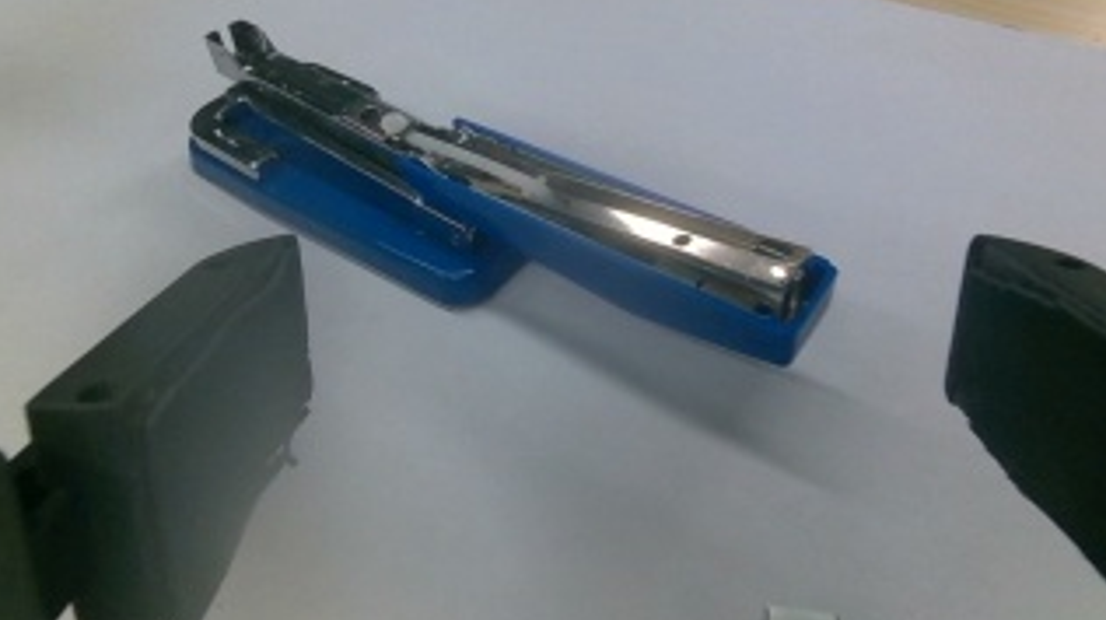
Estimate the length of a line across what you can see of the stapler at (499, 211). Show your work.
Physical size ~ 4.7 cm
Endpoints: (461, 308), (526, 145)
Size in pixels = sqrt((526 - 461)**2 + (308 - 145)**2) = 175 px
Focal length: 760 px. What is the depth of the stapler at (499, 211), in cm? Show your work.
Distance from the camera = focal length * physical size / size in pixels = 760 * 4.7 / 175 = 20.4 cm
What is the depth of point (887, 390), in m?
0.178
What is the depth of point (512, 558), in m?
0.154
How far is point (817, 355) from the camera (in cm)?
18.6
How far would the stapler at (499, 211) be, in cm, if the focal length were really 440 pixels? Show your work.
Distance from the camera = focal length * physical size / size in pixels = 440 * 4.7 / 175 = 11.8 cm
